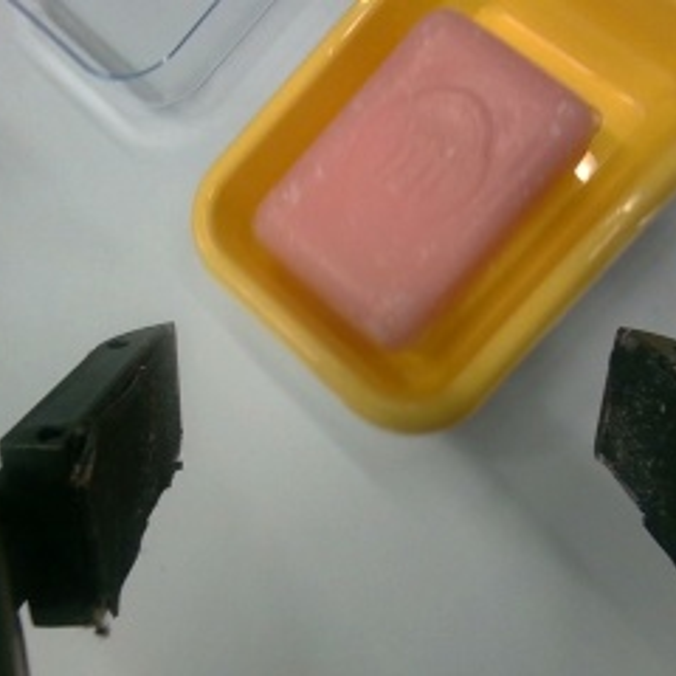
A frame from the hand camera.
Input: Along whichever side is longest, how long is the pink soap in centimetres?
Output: 7.5 centimetres
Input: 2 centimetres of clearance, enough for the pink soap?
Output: no
